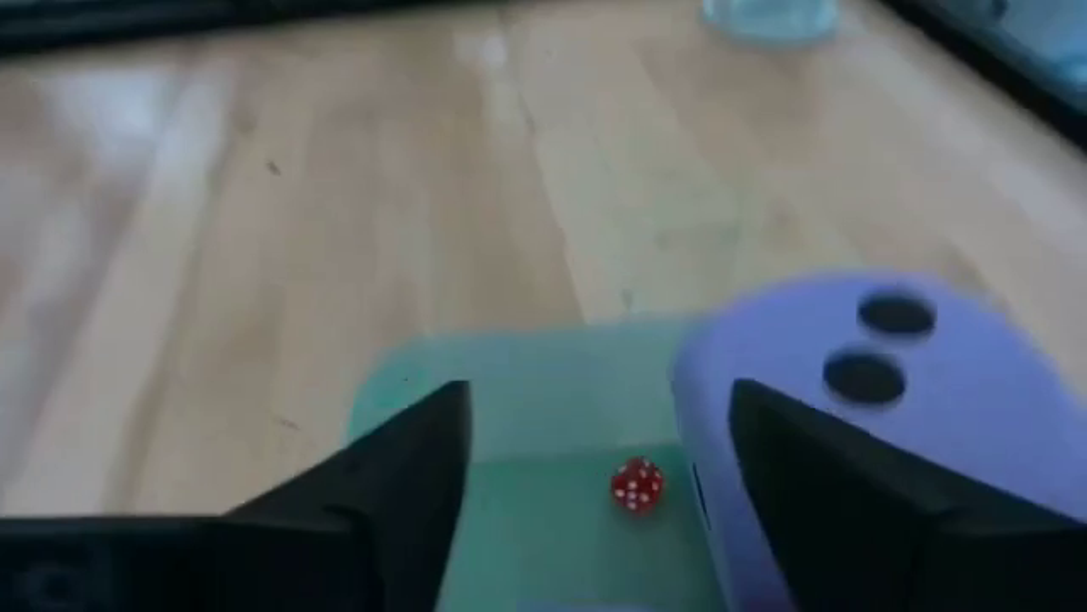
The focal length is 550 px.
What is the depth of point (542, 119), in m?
0.333
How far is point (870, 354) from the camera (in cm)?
12.2
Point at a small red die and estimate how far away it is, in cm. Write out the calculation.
Pixel: (639, 478)
Edge pixels: (619, 504), (656, 466)
Apparent size = √((656 − 619)² + (504 − 466)²) = 53 px
Actual size ≈ 1.8 cm
Distance from the camera = focal length × actual size ÷ apparent size = 550 × 1.8 ÷ 53 = 18.7 cm
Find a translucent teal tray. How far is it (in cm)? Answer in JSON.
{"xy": [571, 402], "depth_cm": 21.6}
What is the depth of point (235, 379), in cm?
23.0
